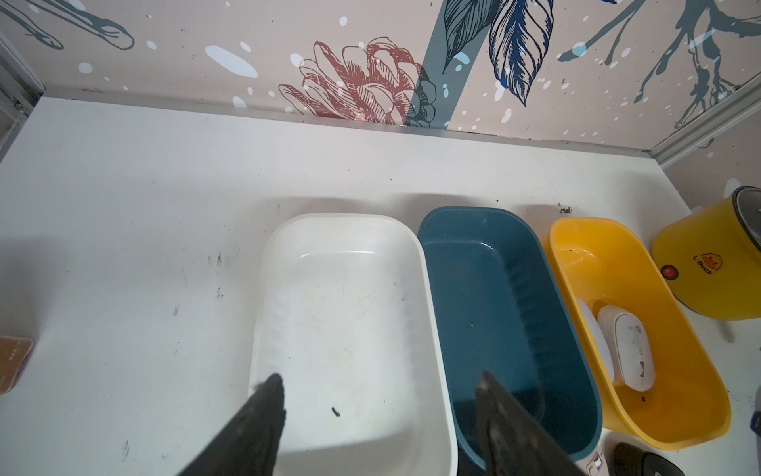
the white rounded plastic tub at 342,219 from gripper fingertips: 8 in
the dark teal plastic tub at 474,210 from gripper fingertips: 11 in
